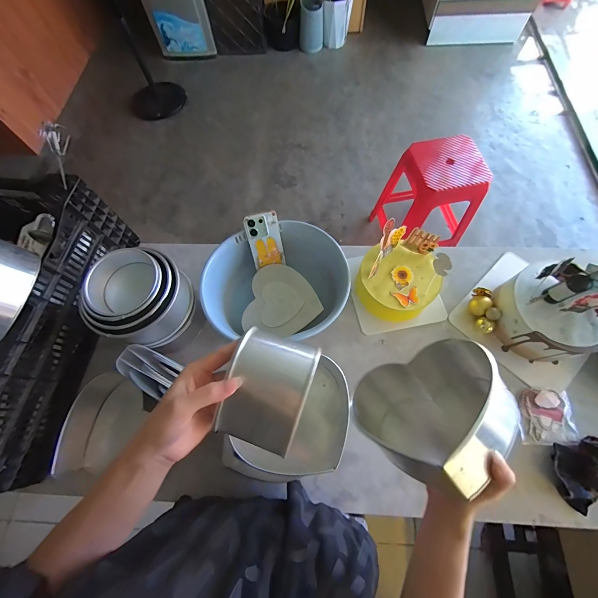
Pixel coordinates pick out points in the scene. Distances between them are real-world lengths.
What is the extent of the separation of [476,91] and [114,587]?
2.838m

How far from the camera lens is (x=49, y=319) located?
57.8 cm

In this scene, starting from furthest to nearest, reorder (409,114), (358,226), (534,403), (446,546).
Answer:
(409,114) > (358,226) > (534,403) > (446,546)

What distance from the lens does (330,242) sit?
0.625 metres

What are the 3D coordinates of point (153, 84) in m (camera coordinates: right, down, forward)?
(-1.049, -1.546, 2.015)

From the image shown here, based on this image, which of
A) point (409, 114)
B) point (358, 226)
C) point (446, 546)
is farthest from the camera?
point (409, 114)

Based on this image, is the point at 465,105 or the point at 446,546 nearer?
the point at 446,546

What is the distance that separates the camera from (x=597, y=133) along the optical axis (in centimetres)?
172.8

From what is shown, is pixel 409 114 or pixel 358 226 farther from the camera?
pixel 409 114

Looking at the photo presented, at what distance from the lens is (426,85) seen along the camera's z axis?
6.657ft

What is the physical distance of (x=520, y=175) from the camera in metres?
1.677

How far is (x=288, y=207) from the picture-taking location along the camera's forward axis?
160.5 centimetres

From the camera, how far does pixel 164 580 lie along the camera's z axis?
0.245 metres

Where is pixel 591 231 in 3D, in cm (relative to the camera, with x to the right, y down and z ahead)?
(153.0, -35.2, 146.2)

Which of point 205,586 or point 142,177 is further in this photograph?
point 142,177

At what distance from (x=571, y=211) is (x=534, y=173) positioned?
12.25 inches

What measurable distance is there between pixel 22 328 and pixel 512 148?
2.427m

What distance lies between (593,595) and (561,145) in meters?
2.167

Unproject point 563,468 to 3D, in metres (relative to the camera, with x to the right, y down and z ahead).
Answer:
(0.495, 0.317, 0.524)

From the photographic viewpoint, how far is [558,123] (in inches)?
70.30

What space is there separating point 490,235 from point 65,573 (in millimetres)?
1861

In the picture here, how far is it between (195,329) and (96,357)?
0.887 feet

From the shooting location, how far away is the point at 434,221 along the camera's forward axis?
1625mm
